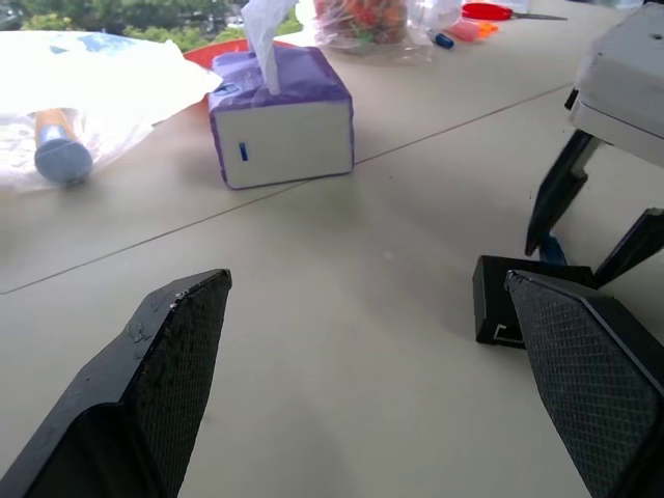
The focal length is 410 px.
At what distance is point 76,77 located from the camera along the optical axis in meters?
0.30

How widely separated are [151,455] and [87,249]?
0.768 feet

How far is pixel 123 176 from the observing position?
0.32 m

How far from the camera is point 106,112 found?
0.978 feet

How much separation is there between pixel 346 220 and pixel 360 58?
0.31m

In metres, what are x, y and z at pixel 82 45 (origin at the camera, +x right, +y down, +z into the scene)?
(-0.210, -0.174, 0.337)

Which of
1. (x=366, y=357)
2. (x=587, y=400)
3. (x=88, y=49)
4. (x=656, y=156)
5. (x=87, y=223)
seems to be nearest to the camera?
(x=587, y=400)

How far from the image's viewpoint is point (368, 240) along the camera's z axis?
0.25 metres

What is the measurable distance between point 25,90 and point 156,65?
94 mm

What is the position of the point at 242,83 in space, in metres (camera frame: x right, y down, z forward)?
(-0.064, -0.119, 0.287)

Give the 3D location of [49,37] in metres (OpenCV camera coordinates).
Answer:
(-0.239, -0.181, 0.338)

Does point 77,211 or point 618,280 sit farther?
point 77,211

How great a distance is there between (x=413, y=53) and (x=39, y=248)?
0.45 metres

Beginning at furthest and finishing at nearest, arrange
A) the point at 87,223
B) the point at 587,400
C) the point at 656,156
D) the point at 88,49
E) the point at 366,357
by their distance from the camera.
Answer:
1. the point at 88,49
2. the point at 87,223
3. the point at 366,357
4. the point at 656,156
5. the point at 587,400

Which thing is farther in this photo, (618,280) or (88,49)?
(88,49)

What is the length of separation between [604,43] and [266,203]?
207 mm

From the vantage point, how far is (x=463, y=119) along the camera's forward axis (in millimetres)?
373

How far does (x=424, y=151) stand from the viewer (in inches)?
13.08

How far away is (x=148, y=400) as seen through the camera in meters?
0.06

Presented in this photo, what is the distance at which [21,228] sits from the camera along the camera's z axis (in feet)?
0.89

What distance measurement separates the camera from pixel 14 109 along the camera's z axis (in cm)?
27.2

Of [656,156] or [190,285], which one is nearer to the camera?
[190,285]

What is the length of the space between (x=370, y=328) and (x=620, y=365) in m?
0.14
